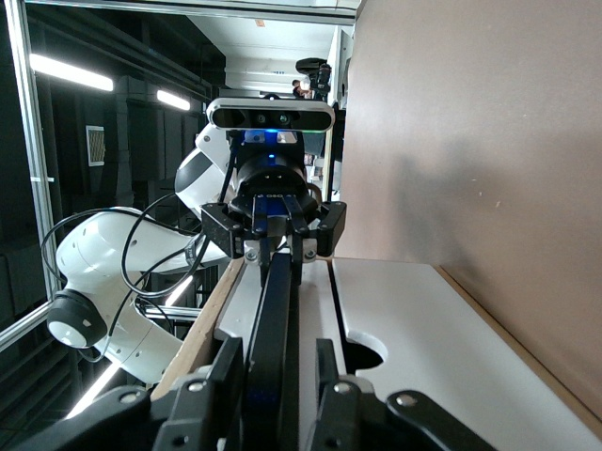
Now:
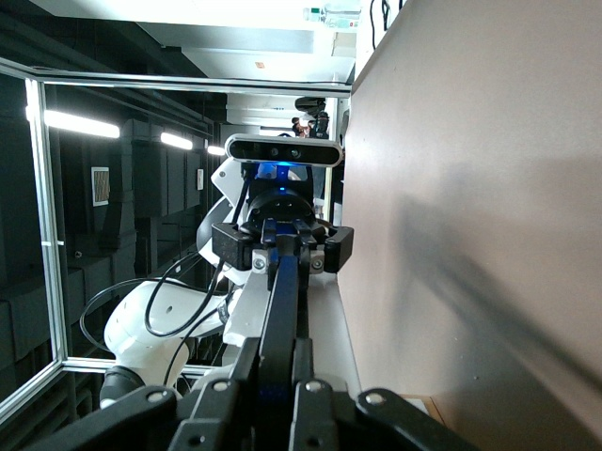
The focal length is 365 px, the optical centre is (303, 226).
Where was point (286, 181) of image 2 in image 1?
moved
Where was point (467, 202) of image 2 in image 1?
[492, 19]
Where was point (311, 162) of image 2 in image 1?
moved
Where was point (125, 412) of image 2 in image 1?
on the gripper
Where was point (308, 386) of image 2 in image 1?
on the gripper
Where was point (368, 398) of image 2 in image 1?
on the gripper
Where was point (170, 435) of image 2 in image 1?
on the gripper
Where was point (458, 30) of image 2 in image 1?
out of view
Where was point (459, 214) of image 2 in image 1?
[481, 41]
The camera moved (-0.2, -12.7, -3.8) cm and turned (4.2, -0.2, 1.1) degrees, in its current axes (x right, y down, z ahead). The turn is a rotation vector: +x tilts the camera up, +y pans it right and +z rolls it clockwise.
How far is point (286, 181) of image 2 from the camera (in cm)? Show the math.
In image 1: it moved, so can't triangulate
Estimated depth: about 34.3 cm
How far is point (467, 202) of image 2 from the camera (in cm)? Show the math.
In image 1: (492, 19)
Lens distortion: small
With the camera's turn undone = (492, 19) rotated by (-4.2, 0.2, -1.1) degrees = (483, 49)
Shift in y = 49 - 202 = -153 px
Pixels from centre = 49 - 226 = -177 px
Depth = (focal length * move down - pixels from centre * move ahead) / shift = (365 * (-12.7) - (-177) * (-3.8)) / (-153) = (-4635.5 - 672.6) / (-153) = -5308.1 / (-153) = 34.7 cm
